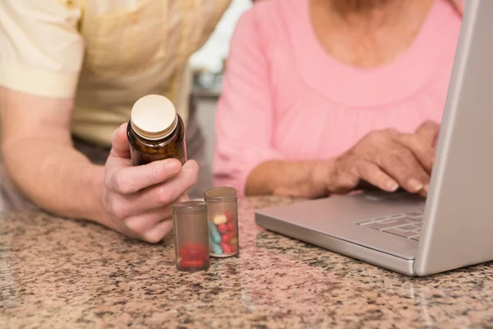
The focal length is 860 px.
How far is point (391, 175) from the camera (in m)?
0.99
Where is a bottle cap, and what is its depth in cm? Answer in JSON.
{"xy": [154, 117], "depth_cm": 75.2}
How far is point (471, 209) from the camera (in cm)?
70.8
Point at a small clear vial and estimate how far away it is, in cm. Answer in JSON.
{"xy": [191, 235], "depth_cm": 78.9}
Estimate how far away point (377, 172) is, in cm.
99.8
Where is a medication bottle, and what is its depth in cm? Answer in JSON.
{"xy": [155, 131], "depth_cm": 75.4}
